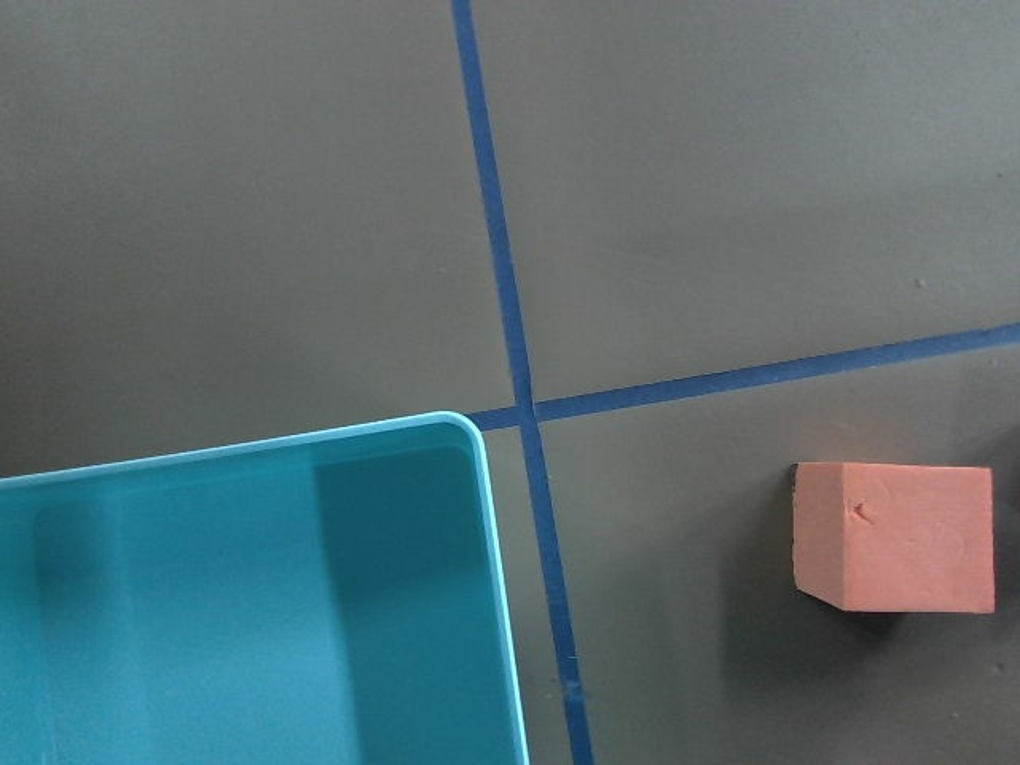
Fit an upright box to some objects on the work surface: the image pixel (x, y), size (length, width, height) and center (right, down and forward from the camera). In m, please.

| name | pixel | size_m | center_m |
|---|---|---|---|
| pink foam block | [867, 536] | [0.064, 0.059, 0.062] | [0.168, 0.067, 0.335] |

